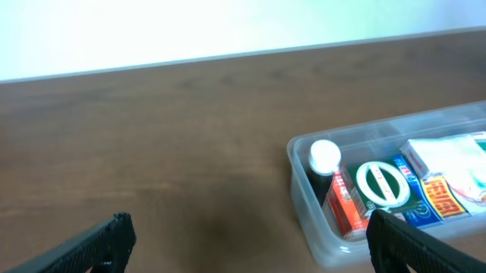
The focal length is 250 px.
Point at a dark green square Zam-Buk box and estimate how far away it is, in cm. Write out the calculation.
Position in the image: (380, 189)
Edges: (351, 193), (407, 182)
Span in the image = √((407 - 351)² + (193 - 182)²) = 57 px
True span ≈ 6.4 cm
Depth = focal length · true span / span in the image = 250 · 6.4 / 57 = 28.1 cm
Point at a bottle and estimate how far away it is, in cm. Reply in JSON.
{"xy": [324, 154], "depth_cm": 24.9}
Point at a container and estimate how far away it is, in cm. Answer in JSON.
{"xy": [368, 141], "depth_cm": 31.8}
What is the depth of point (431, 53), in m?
0.589
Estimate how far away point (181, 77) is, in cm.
54.2
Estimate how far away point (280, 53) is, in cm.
60.2
